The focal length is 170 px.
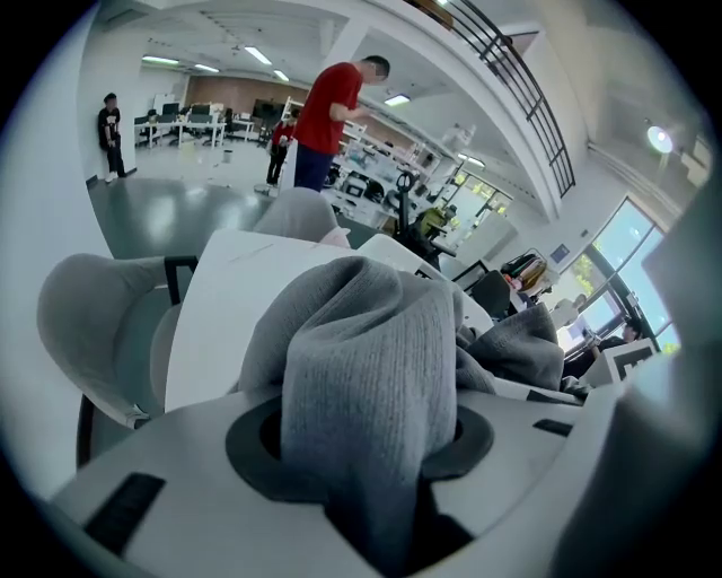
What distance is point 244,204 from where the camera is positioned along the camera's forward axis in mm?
1928

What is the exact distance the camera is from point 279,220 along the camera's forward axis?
0.697 m

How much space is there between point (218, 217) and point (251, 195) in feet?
2.368

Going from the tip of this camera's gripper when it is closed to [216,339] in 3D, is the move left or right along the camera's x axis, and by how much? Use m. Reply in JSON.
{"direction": "left", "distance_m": 0.273}

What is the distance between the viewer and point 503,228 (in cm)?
360.3

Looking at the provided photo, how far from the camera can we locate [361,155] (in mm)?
1863

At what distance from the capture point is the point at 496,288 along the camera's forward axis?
1.580m

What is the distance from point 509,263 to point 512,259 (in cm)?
61.5

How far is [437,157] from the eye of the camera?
1964mm

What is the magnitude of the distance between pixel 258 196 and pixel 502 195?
20.280ft

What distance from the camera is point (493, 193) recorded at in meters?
4.005

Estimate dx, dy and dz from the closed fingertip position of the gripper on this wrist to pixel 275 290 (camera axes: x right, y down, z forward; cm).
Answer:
(-20.5, -5.4, 26.7)

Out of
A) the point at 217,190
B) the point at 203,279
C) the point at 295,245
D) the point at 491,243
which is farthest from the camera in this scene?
the point at 491,243

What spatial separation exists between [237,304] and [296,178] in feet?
4.649

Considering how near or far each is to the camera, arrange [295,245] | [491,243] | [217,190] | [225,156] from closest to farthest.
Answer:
[295,245]
[217,190]
[225,156]
[491,243]

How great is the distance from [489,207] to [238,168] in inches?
261.88

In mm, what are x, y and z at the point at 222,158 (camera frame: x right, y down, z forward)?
(-3223, -3120, 2752)

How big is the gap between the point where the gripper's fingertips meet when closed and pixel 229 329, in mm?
309

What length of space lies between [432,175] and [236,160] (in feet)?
13.810

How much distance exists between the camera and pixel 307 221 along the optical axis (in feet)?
2.543

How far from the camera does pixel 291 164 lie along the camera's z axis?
1.685m

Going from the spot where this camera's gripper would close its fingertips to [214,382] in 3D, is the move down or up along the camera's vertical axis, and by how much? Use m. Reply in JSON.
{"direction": "down", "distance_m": 0.098}

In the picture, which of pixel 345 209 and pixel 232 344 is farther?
pixel 345 209

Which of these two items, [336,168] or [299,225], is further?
[336,168]

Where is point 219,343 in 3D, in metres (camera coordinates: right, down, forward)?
(-0.256, 0.096, 0.253)

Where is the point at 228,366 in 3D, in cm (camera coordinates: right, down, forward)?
(-22.8, 13.1, 23.9)

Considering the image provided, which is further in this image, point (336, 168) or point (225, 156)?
point (225, 156)
